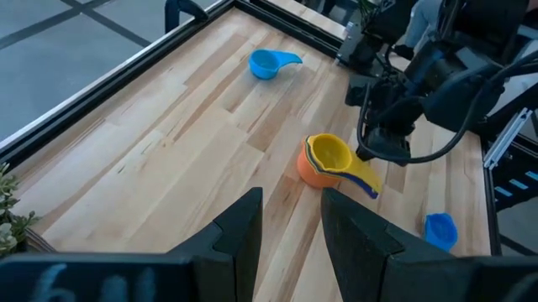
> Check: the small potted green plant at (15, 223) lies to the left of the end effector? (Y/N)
Y
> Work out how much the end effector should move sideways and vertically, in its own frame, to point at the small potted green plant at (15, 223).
left by 0.195 m, down by 0.059 m
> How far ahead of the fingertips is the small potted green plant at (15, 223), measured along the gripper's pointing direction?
0.069 m
